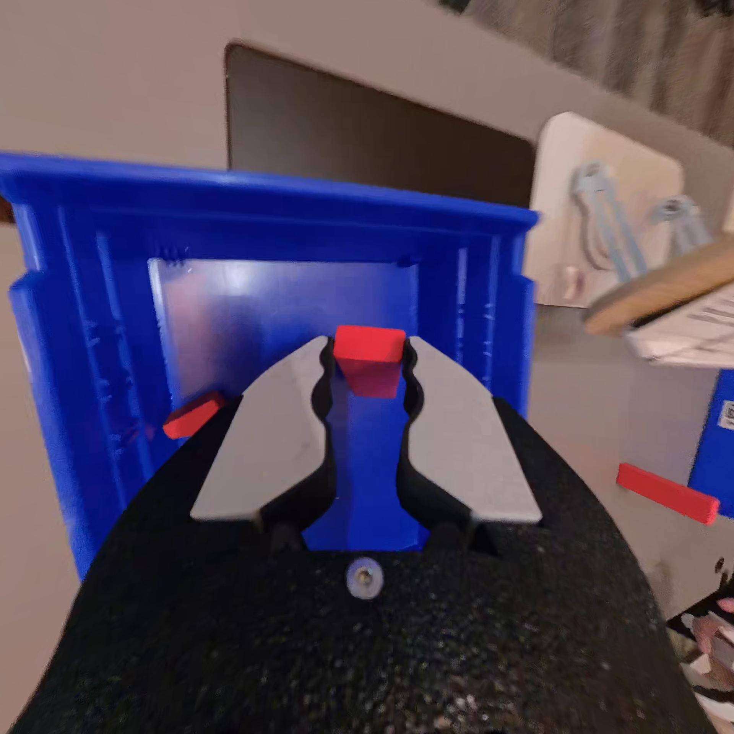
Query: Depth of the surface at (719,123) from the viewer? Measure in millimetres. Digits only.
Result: 1433
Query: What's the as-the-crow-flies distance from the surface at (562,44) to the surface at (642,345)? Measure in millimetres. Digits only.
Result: 1431
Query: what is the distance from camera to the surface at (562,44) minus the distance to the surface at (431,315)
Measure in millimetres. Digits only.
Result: 797
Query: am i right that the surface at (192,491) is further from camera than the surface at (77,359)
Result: no
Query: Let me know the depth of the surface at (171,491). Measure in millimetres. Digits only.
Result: 66
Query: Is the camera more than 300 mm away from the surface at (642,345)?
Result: no
